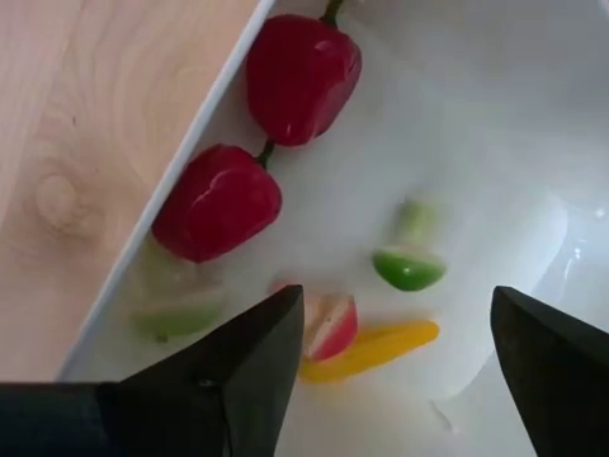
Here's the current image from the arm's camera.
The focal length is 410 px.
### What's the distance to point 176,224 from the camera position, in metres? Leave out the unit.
0.115

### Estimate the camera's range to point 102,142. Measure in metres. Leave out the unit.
0.128

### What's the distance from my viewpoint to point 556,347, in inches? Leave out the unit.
2.7

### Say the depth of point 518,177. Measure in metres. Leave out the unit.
0.179

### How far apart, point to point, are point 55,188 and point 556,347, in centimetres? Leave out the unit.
13.6

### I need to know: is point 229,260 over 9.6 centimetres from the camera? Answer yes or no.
yes

